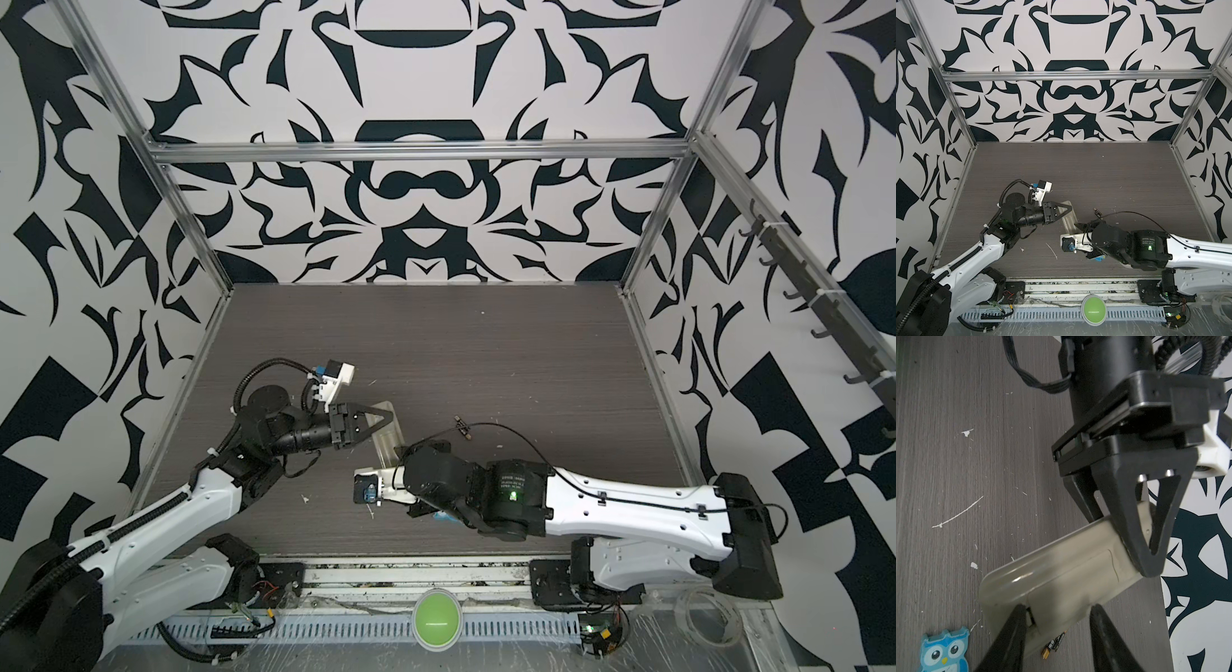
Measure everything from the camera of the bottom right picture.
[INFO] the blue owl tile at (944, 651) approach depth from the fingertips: 6.3 cm
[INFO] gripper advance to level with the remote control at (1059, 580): 1.3 cm
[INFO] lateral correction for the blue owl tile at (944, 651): left
